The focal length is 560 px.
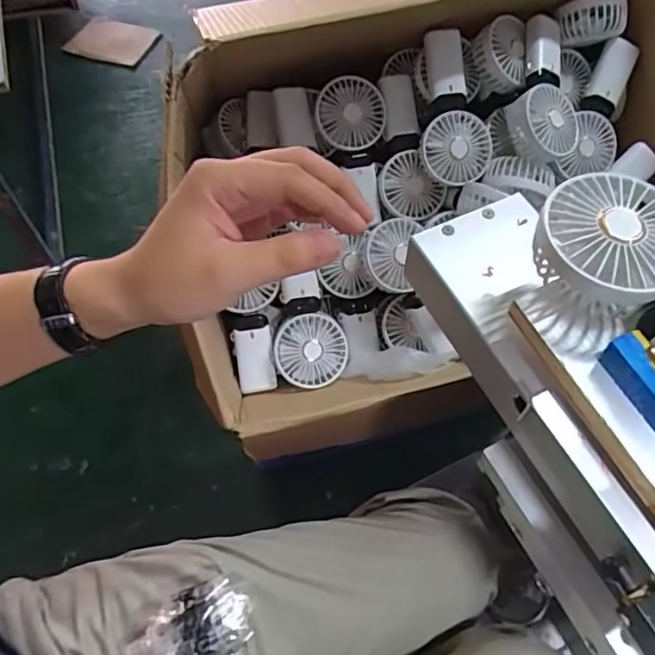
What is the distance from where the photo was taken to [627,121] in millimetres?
701

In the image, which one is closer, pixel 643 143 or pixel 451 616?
pixel 451 616

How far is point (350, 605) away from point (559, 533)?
0.621 feet

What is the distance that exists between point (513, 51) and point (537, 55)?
0.030 m

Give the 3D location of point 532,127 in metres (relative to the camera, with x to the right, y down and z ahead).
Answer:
(0.240, -0.235, 0.630)

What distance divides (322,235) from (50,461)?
105.3cm

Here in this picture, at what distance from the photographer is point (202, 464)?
1.176 m

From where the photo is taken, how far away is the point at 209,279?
0.318m

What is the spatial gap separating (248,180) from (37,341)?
16.5 cm

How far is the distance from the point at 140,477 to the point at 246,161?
3.271 ft

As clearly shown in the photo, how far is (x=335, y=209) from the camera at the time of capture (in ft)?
1.029

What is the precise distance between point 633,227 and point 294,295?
0.440m

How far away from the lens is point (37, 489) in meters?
1.158

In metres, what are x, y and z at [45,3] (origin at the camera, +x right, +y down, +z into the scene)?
(-0.782, -0.908, 1.603)

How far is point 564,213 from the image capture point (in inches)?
12.59

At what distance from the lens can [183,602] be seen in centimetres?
43.8

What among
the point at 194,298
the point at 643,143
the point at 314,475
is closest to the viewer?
the point at 194,298

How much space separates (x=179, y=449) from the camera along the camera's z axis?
118.5 cm

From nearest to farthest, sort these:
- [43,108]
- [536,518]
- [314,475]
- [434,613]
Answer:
[536,518]
[434,613]
[314,475]
[43,108]

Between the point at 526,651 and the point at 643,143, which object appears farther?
the point at 643,143

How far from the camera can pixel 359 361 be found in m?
0.734

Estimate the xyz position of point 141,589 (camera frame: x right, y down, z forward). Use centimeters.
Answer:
(-14.4, 20.6, 47.0)
